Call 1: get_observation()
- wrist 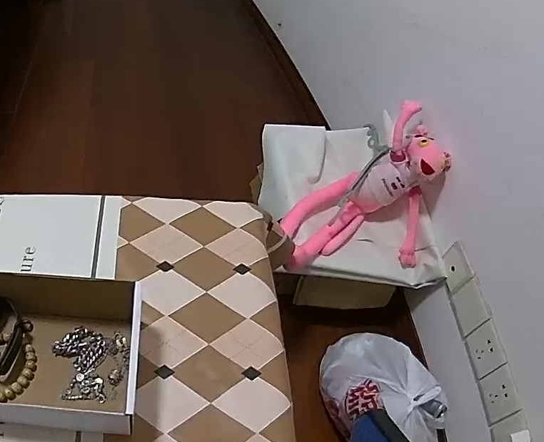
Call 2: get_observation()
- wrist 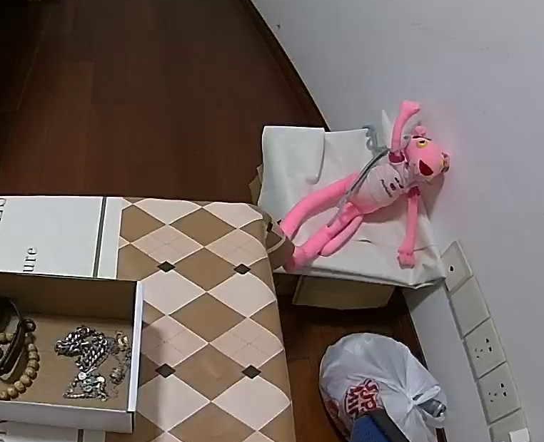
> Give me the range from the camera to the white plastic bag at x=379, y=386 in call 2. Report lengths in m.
0.732 metres
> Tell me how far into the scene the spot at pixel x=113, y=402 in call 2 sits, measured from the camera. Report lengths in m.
0.348 metres
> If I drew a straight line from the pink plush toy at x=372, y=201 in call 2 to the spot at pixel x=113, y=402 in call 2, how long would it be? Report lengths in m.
0.706 metres
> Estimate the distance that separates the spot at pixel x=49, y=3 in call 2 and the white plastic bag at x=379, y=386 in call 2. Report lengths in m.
2.231 metres
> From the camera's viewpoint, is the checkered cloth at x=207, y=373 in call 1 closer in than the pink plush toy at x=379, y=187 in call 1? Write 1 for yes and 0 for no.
1
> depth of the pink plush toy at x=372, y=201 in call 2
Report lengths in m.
0.926 metres
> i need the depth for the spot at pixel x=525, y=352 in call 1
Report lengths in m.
0.635 metres
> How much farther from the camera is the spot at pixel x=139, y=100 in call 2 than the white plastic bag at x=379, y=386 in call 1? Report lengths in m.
0.667 metres
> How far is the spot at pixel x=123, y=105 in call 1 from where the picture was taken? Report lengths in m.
1.352 metres
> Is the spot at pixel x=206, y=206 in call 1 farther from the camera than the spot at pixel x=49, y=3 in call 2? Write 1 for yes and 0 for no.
0
